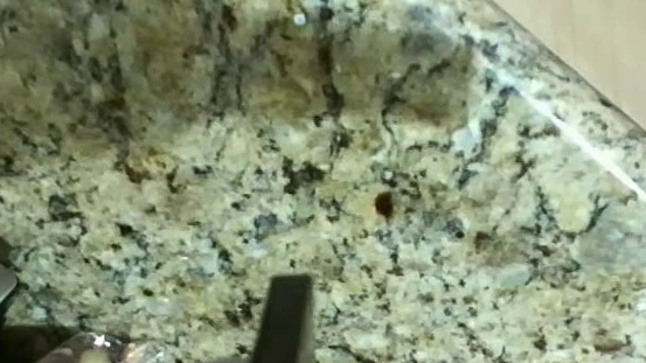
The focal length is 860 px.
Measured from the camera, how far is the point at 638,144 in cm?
27.3

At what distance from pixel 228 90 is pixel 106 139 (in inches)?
2.19

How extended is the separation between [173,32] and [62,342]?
0.17 m

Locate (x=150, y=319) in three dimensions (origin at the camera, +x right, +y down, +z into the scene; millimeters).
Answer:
(-74, 59, 371)

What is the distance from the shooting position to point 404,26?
26.9cm

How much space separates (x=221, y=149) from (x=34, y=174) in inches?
3.18

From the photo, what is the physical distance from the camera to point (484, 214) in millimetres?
301

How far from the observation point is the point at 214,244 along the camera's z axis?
34.0cm

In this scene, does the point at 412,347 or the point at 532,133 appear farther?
the point at 412,347

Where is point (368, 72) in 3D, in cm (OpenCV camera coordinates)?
(1.5, -3.5, 28.2)

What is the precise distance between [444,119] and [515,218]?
46 mm

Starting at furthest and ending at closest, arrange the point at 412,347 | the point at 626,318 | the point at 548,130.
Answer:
the point at 412,347 → the point at 626,318 → the point at 548,130

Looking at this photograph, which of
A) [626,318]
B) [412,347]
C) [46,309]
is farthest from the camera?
[46,309]

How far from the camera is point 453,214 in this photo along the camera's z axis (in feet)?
1.00

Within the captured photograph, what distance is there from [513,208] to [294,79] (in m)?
0.09

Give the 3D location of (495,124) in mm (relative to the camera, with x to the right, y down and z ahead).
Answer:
(57, -19, 279)

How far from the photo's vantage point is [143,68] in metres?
0.30

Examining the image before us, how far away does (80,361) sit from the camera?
1.200ft

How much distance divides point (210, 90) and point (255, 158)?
0.096ft

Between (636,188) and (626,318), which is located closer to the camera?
(636,188)

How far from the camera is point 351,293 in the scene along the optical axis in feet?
1.11

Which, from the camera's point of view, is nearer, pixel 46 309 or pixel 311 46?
pixel 311 46

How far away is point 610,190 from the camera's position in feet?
0.92
